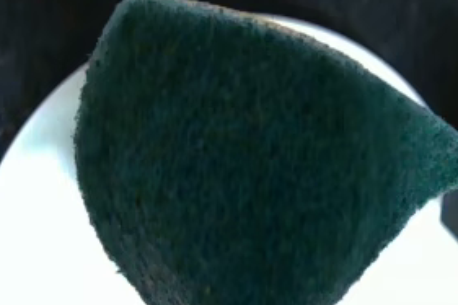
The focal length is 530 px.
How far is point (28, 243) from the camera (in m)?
0.187
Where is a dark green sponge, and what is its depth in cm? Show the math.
Pixel: (263, 162)
Edges: (129, 280), (337, 53)
Span in pixels = √((337 - 129)² + (280 - 53)²) = 308 px
Actual span ≈ 5.0 cm
Distance = focal length · actual span / span in pixels = 530 · 5.0 / 308 = 8.6 cm
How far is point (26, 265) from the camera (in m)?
0.188
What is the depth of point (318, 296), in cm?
8.1
